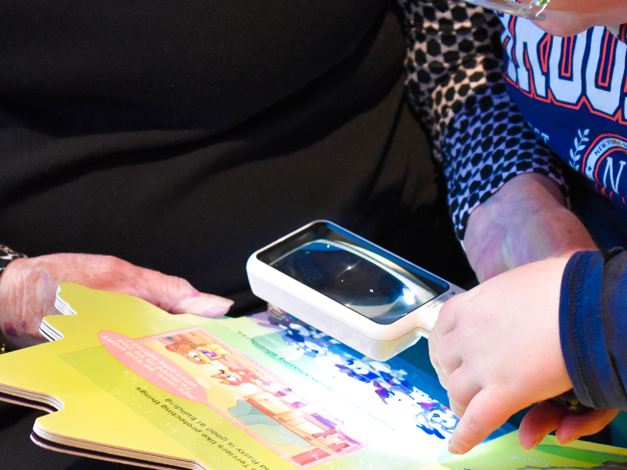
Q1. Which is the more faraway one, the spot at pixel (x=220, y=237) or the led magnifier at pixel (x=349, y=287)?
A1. the spot at pixel (x=220, y=237)

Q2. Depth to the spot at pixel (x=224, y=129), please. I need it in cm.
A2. roughly 58.2 centimeters

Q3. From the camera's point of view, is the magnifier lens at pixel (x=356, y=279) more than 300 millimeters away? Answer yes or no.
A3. yes

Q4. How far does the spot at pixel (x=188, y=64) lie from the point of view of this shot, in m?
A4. roughly 0.551 meters

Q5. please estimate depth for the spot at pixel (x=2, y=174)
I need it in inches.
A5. roughly 21.3 inches

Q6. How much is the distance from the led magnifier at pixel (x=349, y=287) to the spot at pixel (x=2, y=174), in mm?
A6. roughly 237 millimeters

